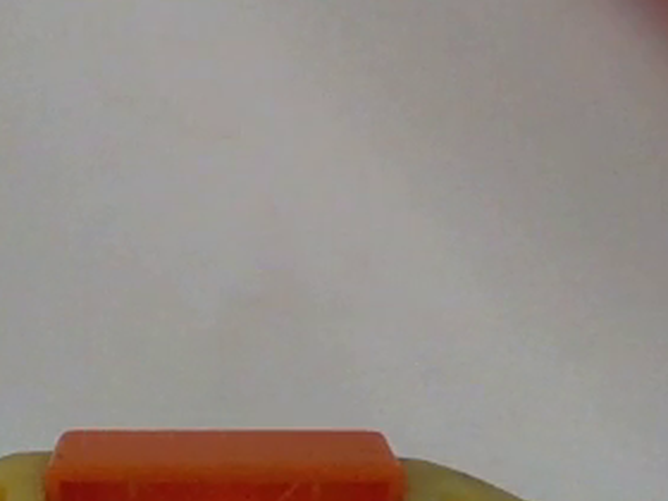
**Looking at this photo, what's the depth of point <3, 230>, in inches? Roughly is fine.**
Its depth is about 9 in.

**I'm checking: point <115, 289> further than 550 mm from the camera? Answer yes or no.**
no

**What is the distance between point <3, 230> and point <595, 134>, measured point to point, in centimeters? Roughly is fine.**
It's about 15 cm.

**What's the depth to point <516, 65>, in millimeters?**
Its depth is about 243 mm.

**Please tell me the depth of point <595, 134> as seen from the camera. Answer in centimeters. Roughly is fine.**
24 cm.

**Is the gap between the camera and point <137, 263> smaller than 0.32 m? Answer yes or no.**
yes

